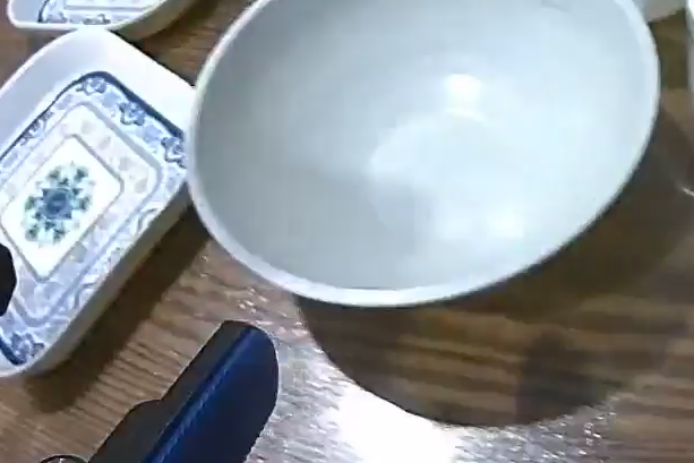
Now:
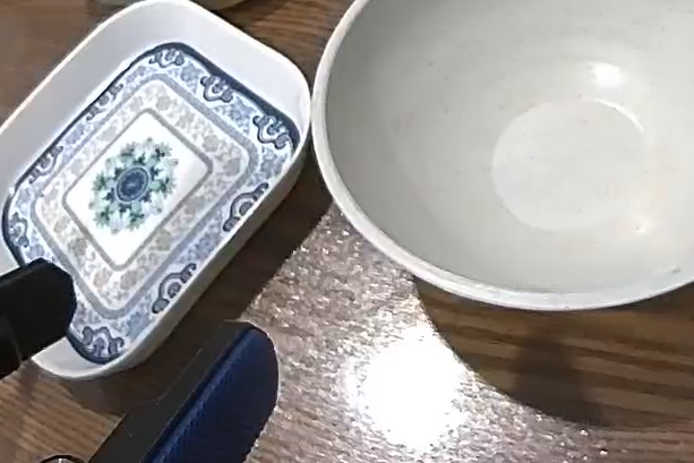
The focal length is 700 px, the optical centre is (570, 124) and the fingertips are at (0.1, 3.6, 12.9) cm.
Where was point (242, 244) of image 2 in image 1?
[145, 256]
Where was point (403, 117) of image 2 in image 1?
[278, 135]
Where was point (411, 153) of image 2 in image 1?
[285, 169]
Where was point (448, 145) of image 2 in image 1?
[323, 160]
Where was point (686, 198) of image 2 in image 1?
[541, 203]
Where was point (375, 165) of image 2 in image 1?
[245, 181]
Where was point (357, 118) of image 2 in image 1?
[231, 138]
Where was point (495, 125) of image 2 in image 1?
[369, 140]
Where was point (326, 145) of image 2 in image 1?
[195, 164]
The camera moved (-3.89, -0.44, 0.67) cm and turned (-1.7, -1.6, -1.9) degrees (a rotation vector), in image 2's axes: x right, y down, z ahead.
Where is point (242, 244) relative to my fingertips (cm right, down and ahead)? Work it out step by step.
Match in image 1: (145, 256)
Lens distortion: too large to triangulate
Estimated depth ≈ 21.2 cm
Right of the camera ≈ -10.9 cm
Down from the camera ≈ 4.0 cm
From the fingertips = (right, down, depth) − fingertips = (-10.9, 4.0, 21.2) − (0.1, 3.6, 12.9) = (-11.0, 0.4, 8.3) cm
Would closing now pinch that exact spot? no
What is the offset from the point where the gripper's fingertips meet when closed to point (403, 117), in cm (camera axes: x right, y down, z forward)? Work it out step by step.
Match in image 1: (278, 135)
Lens distortion: too large to triangulate
Estimated depth ≈ 21.3 cm
Right of the camera = (x − centre x) × depth / focal length = (403 − 570) × 21.3 / 700 = -5.1 cm
Down from the camera = (y − centre y) × depth / focal length = (117 − 124) × 21.3 / 700 = -0.2 cm
From the fingertips = (right, down, depth) − fingertips = (-5.1, -0.2, 21.3) − (0.1, 3.6, 12.9) = (-5.2, -3.8, 8.4) cm
Would closing now pinch that exact spot? no
